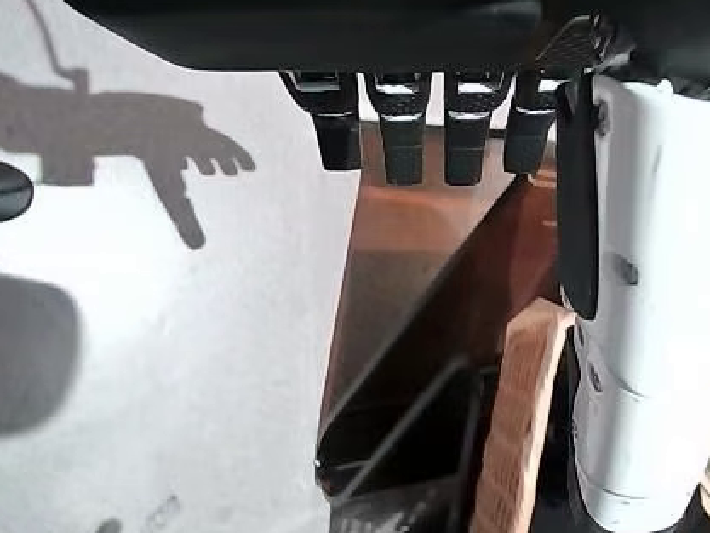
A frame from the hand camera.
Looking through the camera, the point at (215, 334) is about 25 inches away.
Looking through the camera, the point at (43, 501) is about 24 inches away.
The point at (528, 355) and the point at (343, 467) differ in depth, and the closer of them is the point at (528, 355).
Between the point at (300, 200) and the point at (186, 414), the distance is 11 inches.
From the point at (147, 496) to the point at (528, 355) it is 18 inches.
